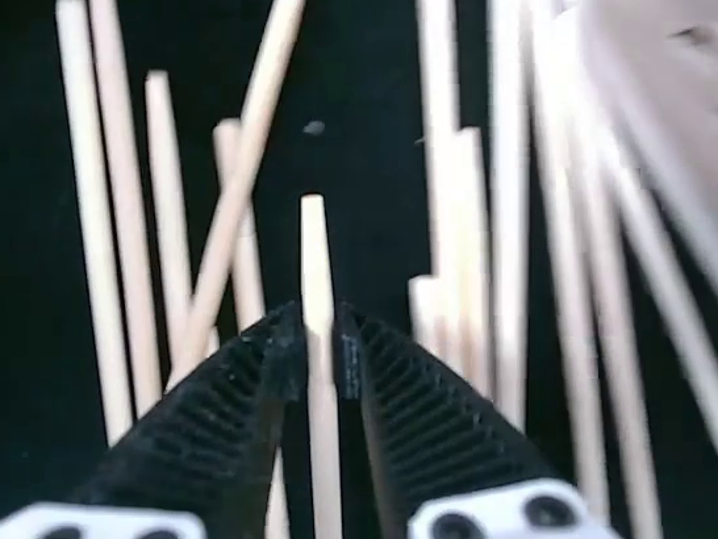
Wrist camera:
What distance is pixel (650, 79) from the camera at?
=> 5.3 inches
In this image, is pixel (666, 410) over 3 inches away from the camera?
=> yes
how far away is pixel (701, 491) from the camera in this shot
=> 6.1 inches
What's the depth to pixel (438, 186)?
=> 5.5 inches
